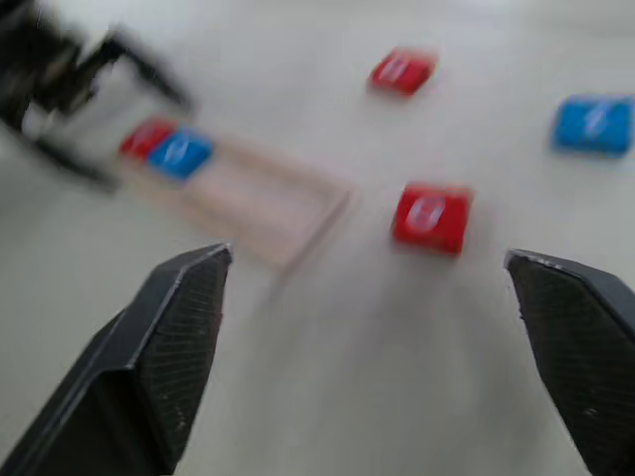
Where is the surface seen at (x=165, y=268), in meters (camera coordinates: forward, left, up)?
(0.077, 0.030, -0.006)

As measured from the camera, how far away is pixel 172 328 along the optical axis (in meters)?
0.067

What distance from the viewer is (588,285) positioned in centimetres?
7.3

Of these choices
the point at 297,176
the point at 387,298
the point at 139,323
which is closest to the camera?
the point at 139,323

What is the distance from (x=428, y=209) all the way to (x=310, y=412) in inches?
3.79

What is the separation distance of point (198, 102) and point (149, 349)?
248mm

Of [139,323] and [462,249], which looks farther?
[462,249]

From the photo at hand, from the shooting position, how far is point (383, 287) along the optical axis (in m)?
0.166

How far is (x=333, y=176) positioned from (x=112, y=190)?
0.136m

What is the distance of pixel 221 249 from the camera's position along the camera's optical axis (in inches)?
3.86

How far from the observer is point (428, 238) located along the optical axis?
0.548 ft

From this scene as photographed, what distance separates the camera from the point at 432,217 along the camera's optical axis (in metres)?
0.171

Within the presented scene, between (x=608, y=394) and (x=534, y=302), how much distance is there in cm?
2.7

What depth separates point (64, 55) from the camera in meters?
0.245

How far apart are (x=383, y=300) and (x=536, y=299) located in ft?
0.253

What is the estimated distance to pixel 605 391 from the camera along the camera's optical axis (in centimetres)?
6.6

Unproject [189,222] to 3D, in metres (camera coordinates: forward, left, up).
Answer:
(0.210, 0.068, 0.008)

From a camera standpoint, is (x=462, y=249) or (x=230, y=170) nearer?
(x=462, y=249)

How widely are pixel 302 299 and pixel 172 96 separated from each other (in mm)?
190

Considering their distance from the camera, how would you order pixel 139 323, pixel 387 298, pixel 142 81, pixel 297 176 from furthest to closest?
pixel 142 81 > pixel 297 176 > pixel 387 298 > pixel 139 323

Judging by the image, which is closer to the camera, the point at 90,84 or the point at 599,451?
the point at 599,451

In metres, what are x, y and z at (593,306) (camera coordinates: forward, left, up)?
(0.070, -0.049, -0.012)

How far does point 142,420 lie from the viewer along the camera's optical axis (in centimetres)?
6.0
